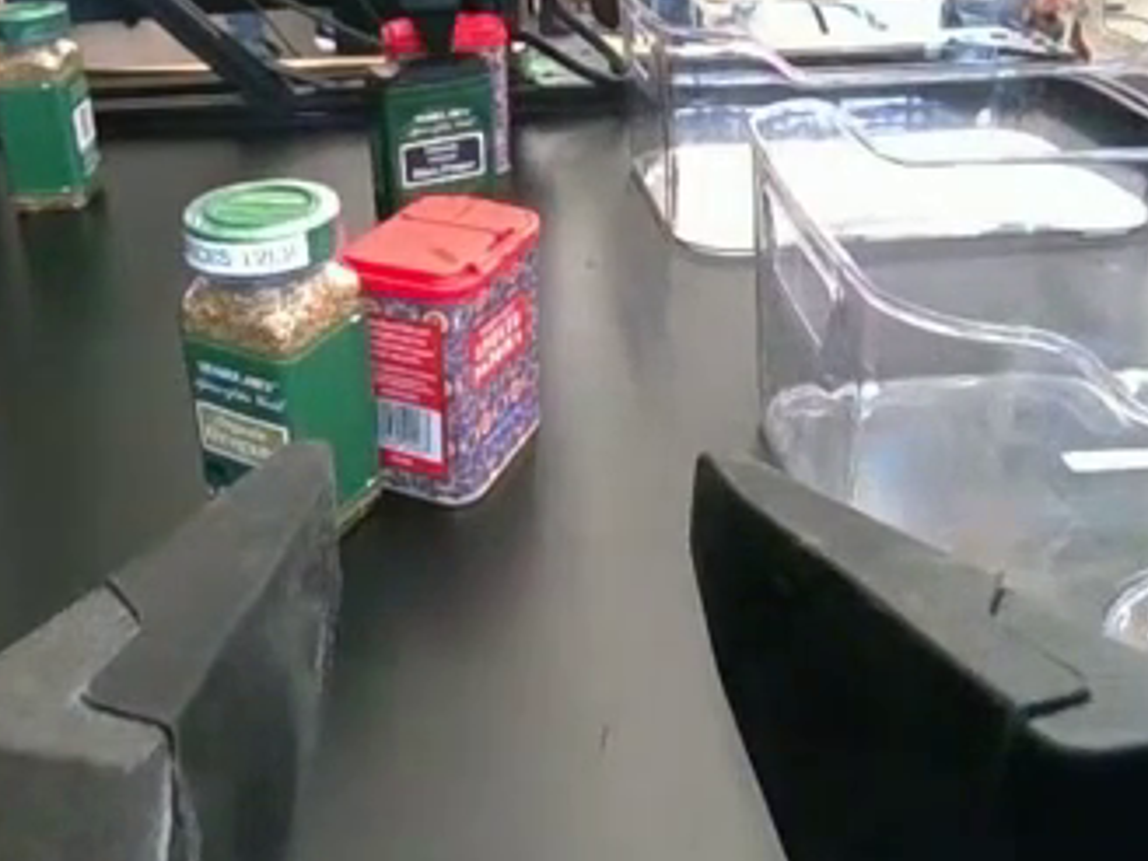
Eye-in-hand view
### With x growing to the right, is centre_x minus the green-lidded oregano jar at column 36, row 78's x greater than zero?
yes

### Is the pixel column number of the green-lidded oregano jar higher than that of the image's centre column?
no

